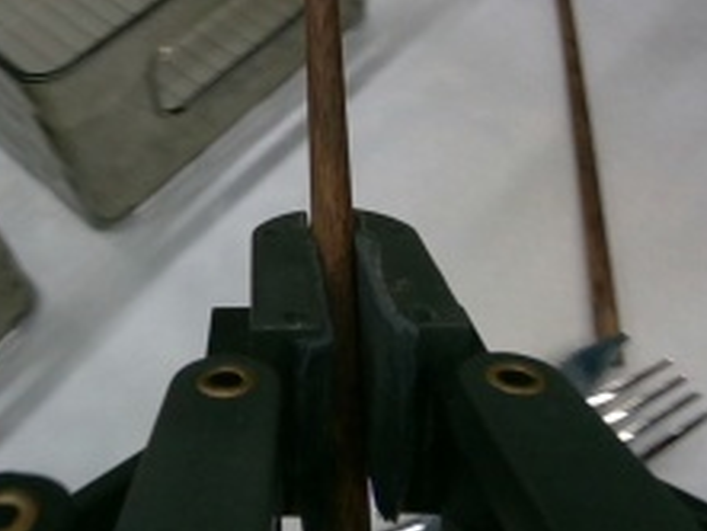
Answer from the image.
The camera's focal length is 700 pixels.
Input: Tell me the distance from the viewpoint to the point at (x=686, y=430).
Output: From where the picture was taken, the point at (x=686, y=430) is about 21.5 centimetres away.
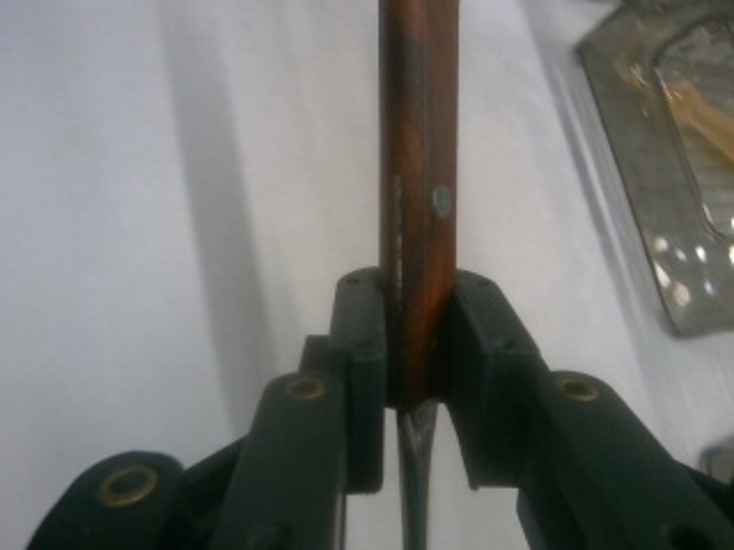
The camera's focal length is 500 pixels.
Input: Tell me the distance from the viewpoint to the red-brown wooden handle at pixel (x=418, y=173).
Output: From where the picture was taken, the red-brown wooden handle at pixel (x=418, y=173) is about 8.1 centimetres away.
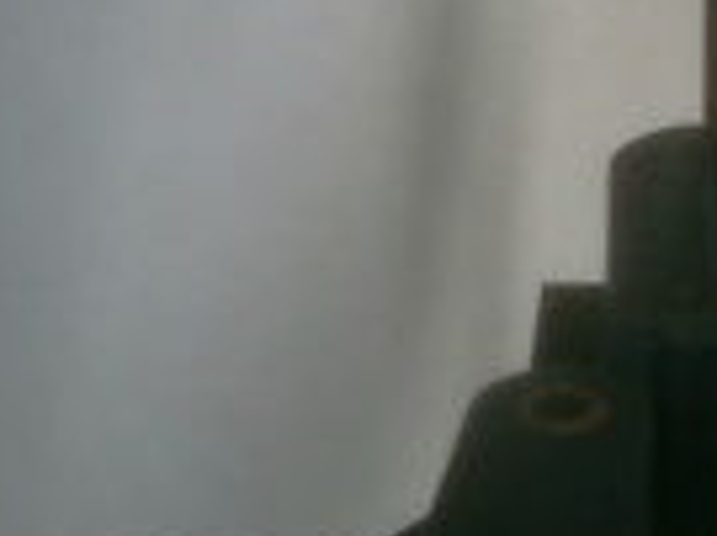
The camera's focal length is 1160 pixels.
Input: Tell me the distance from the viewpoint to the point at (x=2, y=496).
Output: From where the picture was taken, the point at (x=2, y=496) is about 16.4 centimetres away.
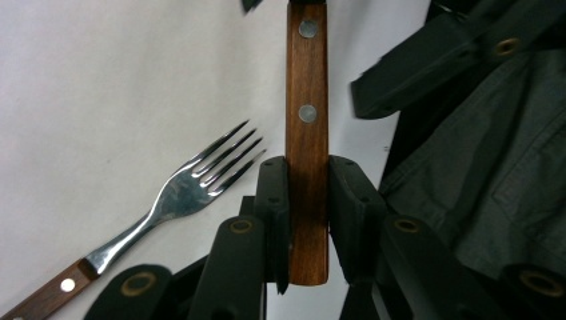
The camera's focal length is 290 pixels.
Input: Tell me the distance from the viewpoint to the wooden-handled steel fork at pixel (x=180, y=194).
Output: From where the picture was taken, the wooden-handled steel fork at pixel (x=180, y=194) is about 14.9 centimetres away.
